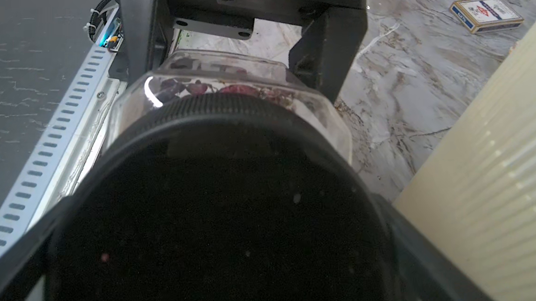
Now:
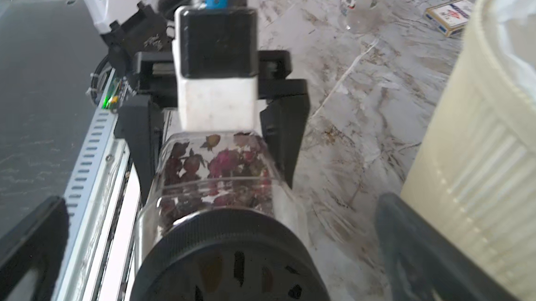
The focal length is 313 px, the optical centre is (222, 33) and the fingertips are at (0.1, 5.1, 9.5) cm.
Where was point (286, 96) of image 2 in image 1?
[337, 7]
